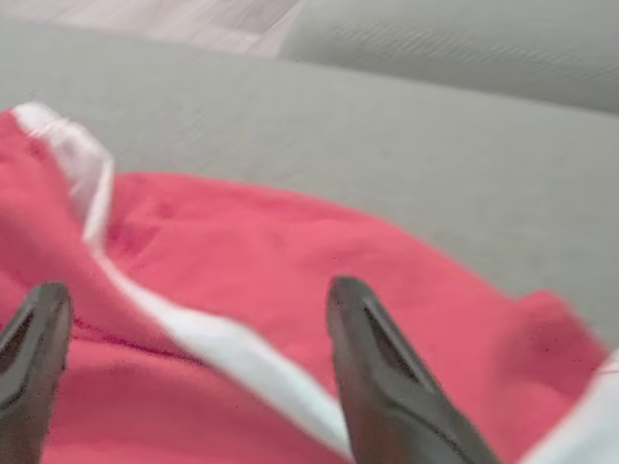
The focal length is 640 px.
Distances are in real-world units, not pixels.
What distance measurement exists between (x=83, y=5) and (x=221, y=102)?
119.9cm

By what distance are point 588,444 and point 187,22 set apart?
1284 mm

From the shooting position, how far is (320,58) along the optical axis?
0.552 m

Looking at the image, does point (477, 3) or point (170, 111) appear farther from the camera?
point (477, 3)

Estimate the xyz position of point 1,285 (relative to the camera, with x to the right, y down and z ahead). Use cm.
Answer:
(-9.5, 1.7, 18.4)

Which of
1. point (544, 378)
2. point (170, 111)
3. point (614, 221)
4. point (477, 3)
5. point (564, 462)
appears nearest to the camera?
point (564, 462)

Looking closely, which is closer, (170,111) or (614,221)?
(614,221)

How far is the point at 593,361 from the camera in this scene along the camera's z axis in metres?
0.195

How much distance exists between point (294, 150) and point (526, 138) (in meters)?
0.113

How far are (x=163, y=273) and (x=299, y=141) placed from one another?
14.3cm

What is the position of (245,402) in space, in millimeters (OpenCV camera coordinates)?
(-16, 44, 163)

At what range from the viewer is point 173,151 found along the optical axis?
0.300 meters

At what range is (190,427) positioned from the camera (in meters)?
0.165

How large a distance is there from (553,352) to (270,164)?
14.8 centimetres

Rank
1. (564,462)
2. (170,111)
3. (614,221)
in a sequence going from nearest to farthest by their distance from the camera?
1. (564,462)
2. (614,221)
3. (170,111)

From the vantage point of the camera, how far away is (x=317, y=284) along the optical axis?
0.185 metres

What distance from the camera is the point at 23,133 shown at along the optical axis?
217mm

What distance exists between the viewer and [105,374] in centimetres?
16.5

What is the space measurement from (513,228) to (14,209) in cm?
19.0

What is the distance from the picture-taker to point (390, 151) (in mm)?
312

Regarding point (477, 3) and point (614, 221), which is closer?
point (614, 221)

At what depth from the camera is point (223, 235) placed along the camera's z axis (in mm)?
196

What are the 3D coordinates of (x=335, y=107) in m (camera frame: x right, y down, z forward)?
(0.013, -0.065, 0.345)
